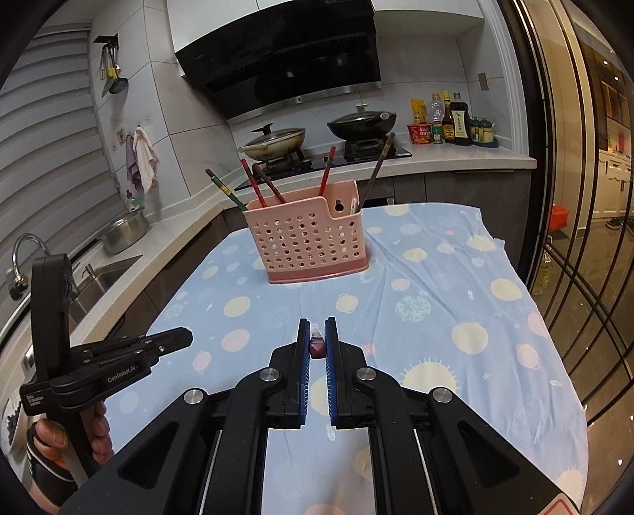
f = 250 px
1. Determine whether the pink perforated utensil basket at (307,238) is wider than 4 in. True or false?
true
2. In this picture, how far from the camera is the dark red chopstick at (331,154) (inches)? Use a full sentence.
The z-distance from the camera to the dark red chopstick at (331,154) is 14.5 in.
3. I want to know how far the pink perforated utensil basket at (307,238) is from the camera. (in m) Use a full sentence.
The pink perforated utensil basket at (307,238) appears at a camera distance of 0.388 m.
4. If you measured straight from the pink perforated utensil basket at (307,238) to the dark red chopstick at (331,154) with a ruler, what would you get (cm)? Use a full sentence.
Measured in 3D, the distance from the pink perforated utensil basket at (307,238) to the dark red chopstick at (331,154) is 14.4 cm.
